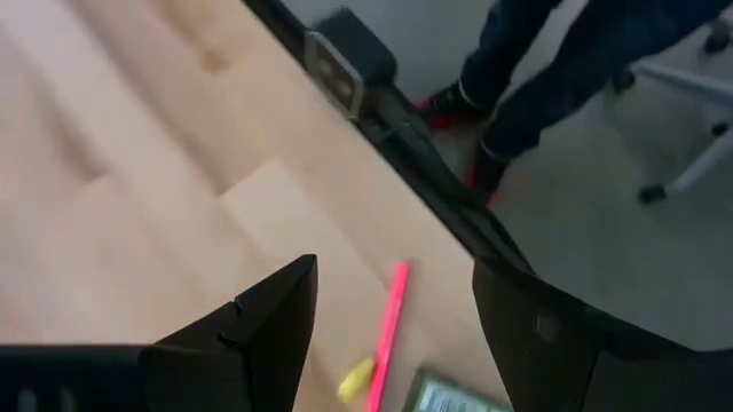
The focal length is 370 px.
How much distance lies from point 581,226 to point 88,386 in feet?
3.759

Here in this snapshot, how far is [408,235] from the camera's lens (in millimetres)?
229

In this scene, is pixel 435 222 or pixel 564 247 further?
pixel 564 247

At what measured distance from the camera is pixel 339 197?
0.231 m

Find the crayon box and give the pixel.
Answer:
[449, 396]

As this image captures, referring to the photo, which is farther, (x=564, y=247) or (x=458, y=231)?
(x=564, y=247)

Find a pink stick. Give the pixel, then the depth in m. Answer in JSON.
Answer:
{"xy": [389, 330], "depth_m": 0.215}

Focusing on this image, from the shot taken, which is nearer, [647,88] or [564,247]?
[564,247]

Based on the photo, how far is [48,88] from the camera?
0.233 m

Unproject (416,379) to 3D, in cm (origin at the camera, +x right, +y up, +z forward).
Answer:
(2.6, -9.5, 20.5)

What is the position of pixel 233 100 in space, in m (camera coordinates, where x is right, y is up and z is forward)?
(-0.088, 0.070, 0.239)

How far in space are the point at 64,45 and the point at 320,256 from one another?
218 millimetres

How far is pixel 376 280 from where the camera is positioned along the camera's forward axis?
22.2 centimetres

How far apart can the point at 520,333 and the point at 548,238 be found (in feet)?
3.342

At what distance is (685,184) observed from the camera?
3.362ft

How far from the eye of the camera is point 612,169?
1048 millimetres

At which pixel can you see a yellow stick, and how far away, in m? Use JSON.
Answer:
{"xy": [356, 378], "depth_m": 0.207}

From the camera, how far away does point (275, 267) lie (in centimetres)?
21.9

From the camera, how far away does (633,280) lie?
3.230 ft

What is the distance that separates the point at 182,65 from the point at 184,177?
0.077 m
